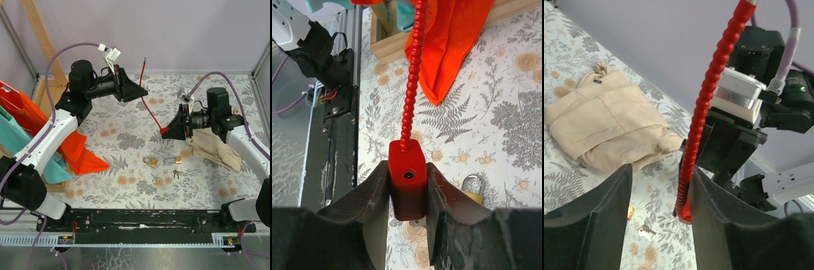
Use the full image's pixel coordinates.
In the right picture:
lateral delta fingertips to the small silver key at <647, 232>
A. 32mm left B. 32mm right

A

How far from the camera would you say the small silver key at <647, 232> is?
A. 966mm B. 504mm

B

